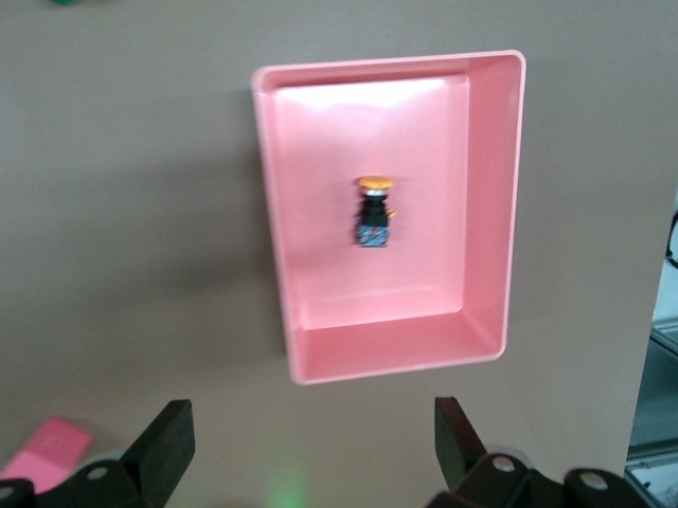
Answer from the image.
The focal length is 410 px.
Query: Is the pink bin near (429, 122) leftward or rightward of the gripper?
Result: right
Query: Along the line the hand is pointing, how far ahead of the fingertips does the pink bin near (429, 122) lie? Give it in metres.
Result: 0.325 m
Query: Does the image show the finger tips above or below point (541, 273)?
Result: below
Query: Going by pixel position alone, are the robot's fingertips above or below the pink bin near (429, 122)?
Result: below
